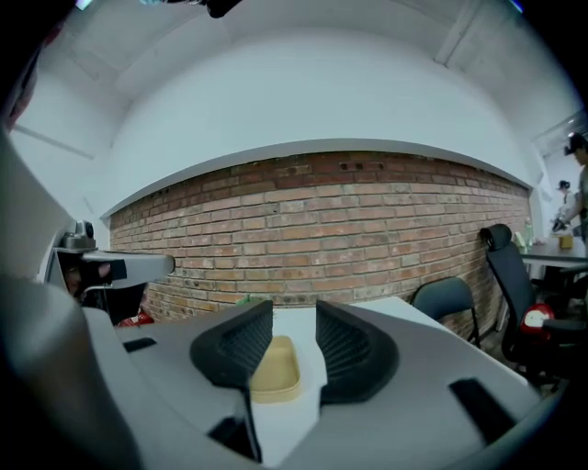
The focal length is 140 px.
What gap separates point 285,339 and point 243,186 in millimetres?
630

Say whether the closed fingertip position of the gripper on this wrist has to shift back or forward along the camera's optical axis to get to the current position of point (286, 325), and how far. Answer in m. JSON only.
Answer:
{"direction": "forward", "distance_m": 0.334}

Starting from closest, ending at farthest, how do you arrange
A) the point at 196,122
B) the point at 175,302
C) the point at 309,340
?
the point at 309,340 < the point at 196,122 < the point at 175,302

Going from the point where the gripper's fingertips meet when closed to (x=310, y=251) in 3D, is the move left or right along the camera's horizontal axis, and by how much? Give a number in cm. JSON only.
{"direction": "right", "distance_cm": 7.6}

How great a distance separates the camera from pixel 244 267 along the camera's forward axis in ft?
1.99

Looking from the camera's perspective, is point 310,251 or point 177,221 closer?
point 310,251

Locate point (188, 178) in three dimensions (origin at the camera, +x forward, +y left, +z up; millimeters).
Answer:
(615, 568, 299)

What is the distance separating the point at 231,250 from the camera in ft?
2.02

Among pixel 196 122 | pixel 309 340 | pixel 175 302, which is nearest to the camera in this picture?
pixel 309 340

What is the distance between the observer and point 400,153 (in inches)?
21.66

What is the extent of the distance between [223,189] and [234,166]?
0.430 feet

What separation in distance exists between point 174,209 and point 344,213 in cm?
93.9

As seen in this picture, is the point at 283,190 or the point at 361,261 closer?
the point at 361,261

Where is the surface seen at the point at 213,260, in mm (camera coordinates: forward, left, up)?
(625, 398, -132)

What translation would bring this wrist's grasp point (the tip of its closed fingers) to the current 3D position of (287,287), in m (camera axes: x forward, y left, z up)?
(0.474, 0.022, -0.184)

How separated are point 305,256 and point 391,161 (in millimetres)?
632

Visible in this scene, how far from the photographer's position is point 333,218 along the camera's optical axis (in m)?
0.57

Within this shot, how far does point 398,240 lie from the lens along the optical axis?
1.768 feet

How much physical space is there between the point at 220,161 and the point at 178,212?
42.0 centimetres

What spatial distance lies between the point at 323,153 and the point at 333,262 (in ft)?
1.65

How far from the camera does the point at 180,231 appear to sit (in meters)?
0.66

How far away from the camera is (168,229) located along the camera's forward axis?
67.0 centimetres

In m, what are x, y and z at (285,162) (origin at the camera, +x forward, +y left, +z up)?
(0.608, 0.040, 0.333)

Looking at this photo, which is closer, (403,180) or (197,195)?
(403,180)

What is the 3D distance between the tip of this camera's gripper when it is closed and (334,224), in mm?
509

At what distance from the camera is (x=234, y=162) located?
22.28 inches

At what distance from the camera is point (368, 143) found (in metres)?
0.47
